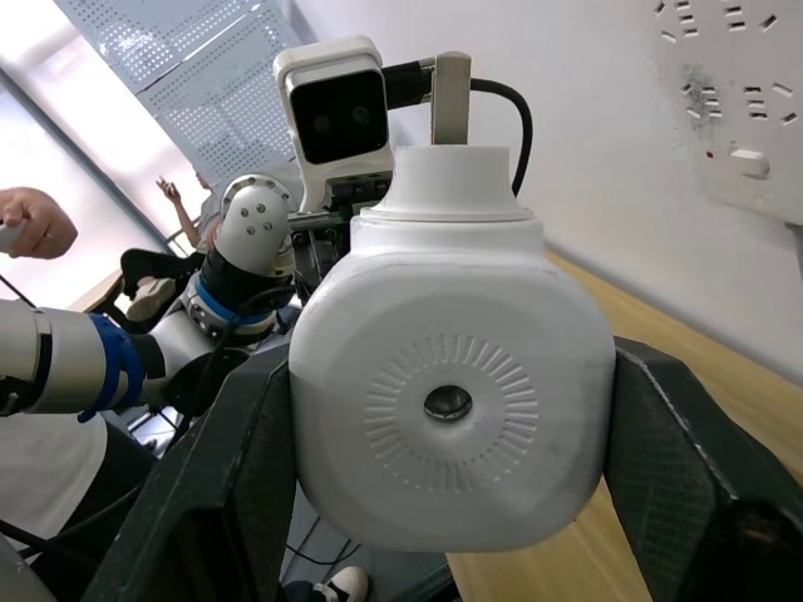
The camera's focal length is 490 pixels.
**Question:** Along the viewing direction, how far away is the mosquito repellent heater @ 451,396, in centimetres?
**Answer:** 8.6 cm

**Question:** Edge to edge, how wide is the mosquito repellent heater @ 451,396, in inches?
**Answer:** 2.2 in

